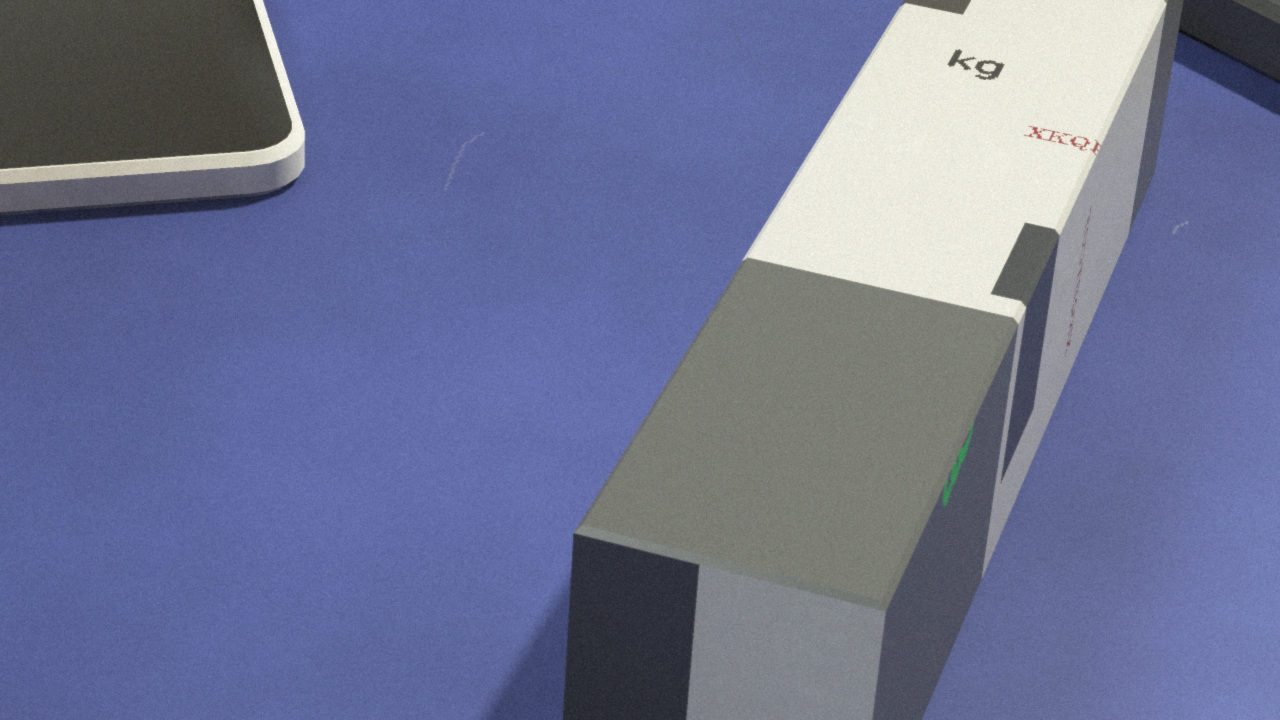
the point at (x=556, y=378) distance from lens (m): 0.471
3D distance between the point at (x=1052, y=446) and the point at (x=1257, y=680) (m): 0.056
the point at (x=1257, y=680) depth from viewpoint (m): 0.421
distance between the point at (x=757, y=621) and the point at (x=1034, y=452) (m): 0.104
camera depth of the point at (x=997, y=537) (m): 0.441
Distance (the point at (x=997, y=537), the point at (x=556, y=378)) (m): 0.072
